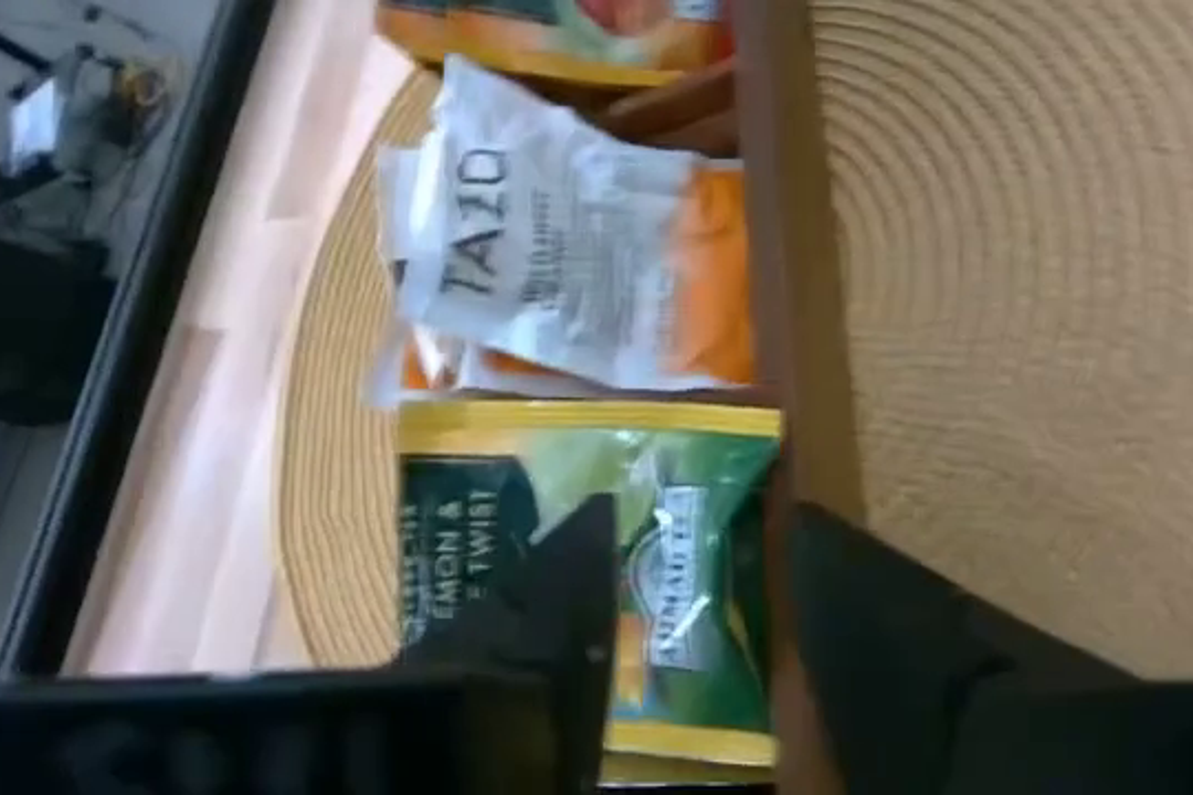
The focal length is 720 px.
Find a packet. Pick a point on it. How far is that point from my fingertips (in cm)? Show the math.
Where the fingertips would meet: at (711, 529), depth ≈ 11.0 cm
Packet: at (577, 228), depth ≈ 15.6 cm
Forward = object depth - fingertip depth = 15.6 - 11.0 = 4.6 cm
Right of the fingertips ≈ -2.5 cm
Down from the fingertips ≈ -5.7 cm
Distance = sqrt(forward^2 + right^2 + down^2) = sqrt(4.6^2 + (-2.5)^2 + (-5.7)^2) = 7.7 cm
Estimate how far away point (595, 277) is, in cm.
15.5
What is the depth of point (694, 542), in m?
0.134
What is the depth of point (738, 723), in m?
0.129
